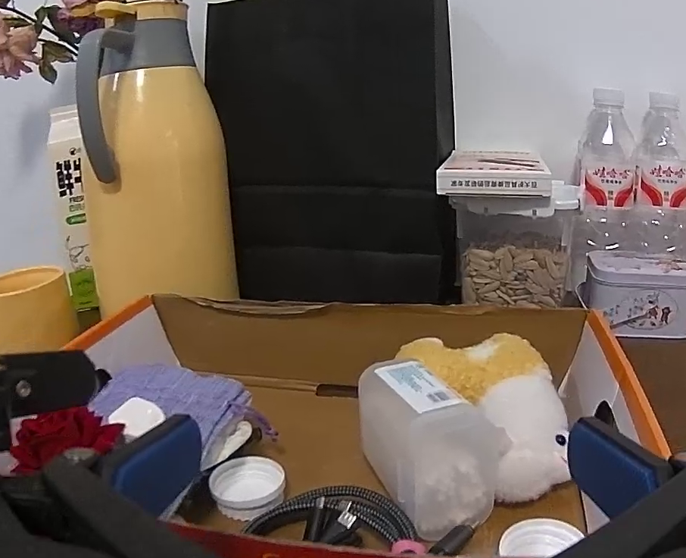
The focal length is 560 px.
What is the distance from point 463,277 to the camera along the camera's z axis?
1.700ft

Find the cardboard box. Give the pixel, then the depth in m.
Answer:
(621, 370), 0.262 m

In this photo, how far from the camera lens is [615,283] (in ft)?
1.501

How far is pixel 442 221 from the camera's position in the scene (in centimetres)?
51.7

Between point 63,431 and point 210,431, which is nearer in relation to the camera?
point 63,431

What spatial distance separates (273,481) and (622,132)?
472mm

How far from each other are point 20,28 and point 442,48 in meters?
0.449

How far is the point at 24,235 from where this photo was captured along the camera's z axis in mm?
851

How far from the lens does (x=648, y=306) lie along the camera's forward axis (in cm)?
45.1

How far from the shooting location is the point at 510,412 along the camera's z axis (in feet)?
0.915

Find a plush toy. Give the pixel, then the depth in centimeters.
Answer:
(507, 377), 30.4 centimeters

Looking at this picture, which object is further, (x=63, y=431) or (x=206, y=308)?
(x=206, y=308)

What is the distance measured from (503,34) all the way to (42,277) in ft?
1.763

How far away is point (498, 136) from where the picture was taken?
0.584 m

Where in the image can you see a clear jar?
(424, 442)

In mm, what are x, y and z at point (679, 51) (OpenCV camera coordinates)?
(355, -246, 489)

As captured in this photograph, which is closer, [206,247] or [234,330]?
[234,330]

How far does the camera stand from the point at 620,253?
503 millimetres

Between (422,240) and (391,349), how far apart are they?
166 millimetres

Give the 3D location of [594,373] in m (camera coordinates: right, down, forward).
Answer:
(0.148, 0.056, 0.308)

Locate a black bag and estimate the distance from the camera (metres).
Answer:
(333,135), 0.529 metres
